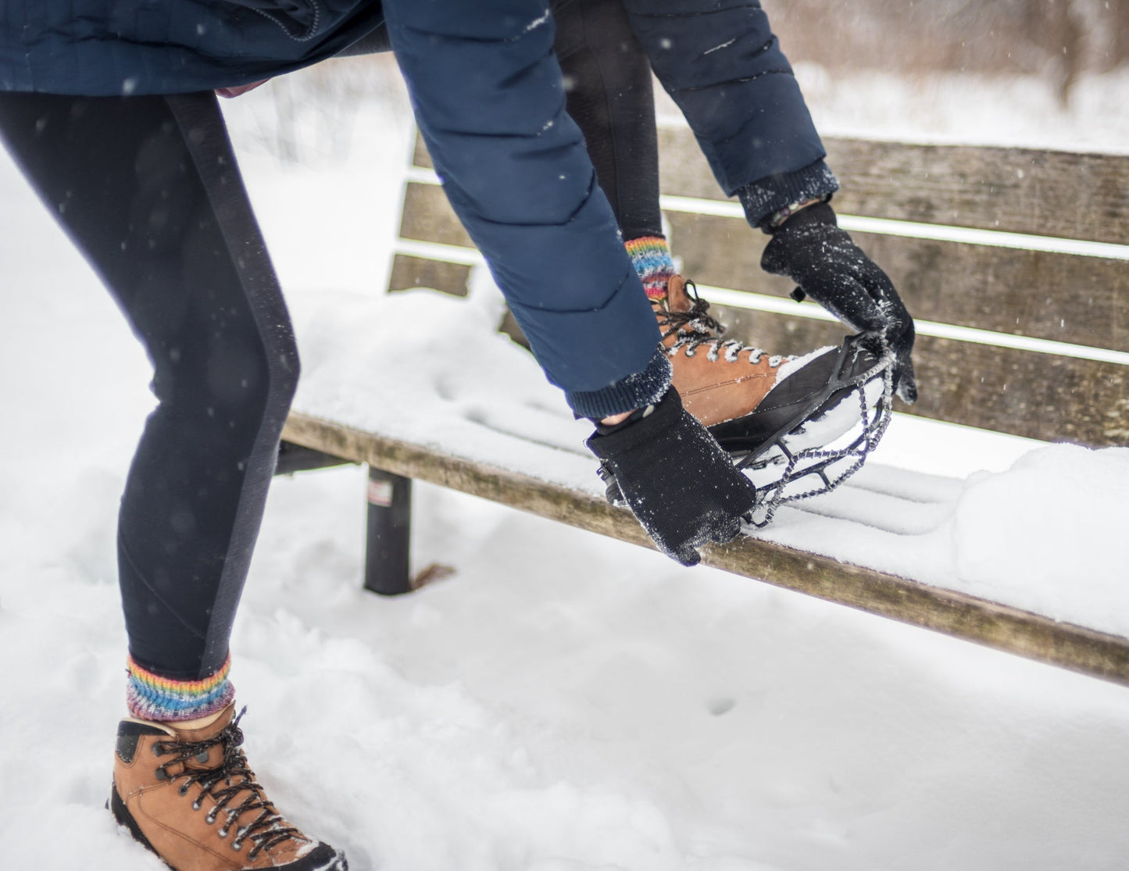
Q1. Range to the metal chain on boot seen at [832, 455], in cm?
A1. 96.6 centimetres

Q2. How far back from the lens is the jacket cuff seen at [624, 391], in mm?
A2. 849 millimetres

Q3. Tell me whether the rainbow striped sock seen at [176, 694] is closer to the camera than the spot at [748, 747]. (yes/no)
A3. Yes

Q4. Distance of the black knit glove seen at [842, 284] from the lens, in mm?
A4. 994 millimetres

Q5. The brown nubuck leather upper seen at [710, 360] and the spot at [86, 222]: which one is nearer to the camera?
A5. The spot at [86, 222]

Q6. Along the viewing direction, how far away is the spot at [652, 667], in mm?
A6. 1262 millimetres

